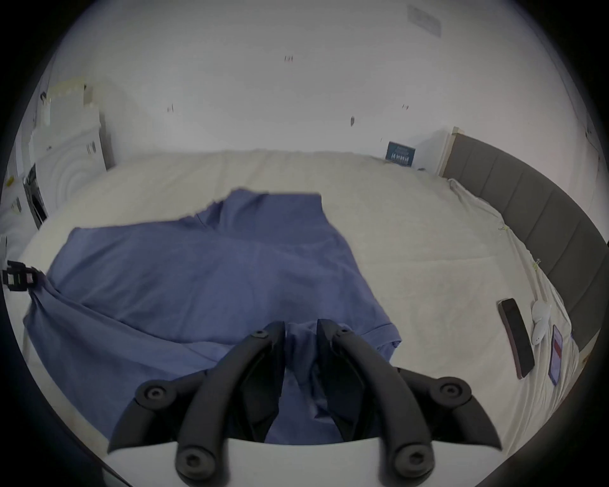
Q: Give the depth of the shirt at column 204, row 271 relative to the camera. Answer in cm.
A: 18.9
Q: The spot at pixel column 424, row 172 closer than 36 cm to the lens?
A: no
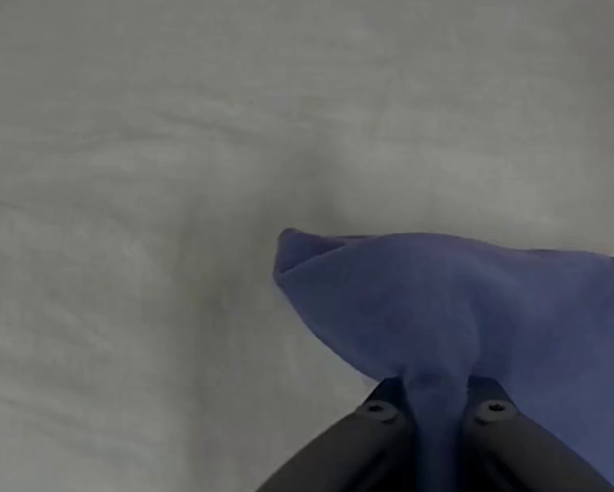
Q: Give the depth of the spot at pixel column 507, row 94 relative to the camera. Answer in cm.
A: 29.8
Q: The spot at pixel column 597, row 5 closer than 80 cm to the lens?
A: yes
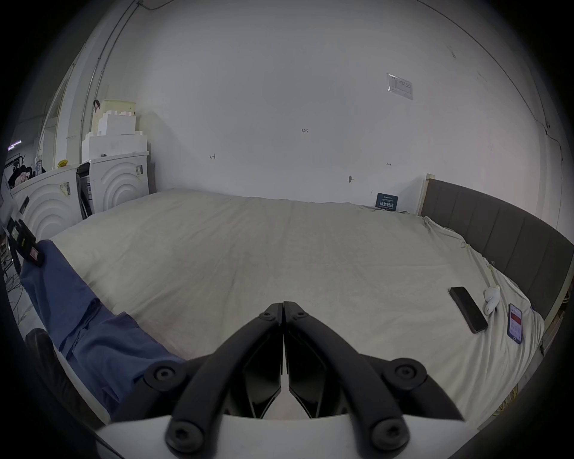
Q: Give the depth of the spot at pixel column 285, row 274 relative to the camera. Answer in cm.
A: 37.4
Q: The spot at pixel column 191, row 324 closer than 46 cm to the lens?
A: yes
